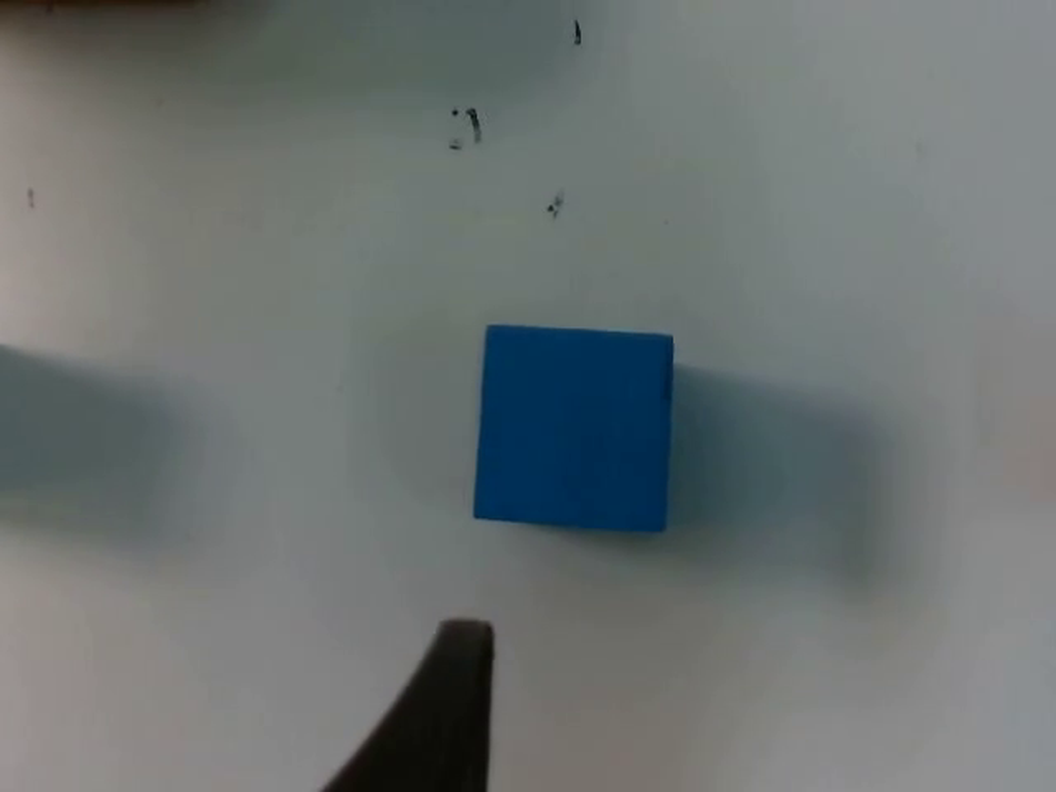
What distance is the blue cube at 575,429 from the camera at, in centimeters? 25.6 cm, roughly.
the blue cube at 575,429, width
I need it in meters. Roughly 0.049 m.
